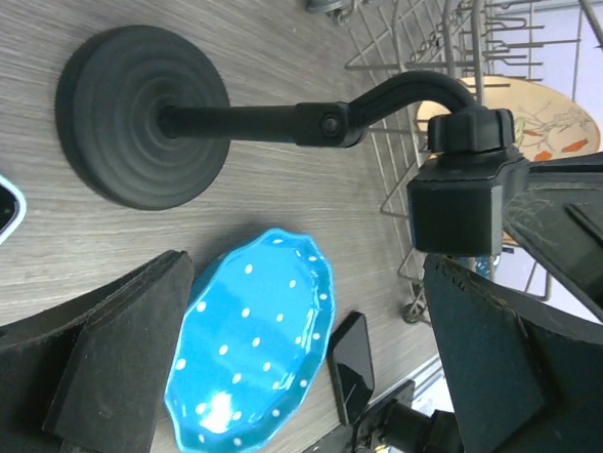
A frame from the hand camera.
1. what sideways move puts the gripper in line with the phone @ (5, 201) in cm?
14.5 to the left
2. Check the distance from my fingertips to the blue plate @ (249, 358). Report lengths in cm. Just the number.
23.4
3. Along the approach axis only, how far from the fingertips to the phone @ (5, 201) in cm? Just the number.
4.4
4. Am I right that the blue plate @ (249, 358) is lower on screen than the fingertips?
yes
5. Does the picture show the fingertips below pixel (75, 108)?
yes
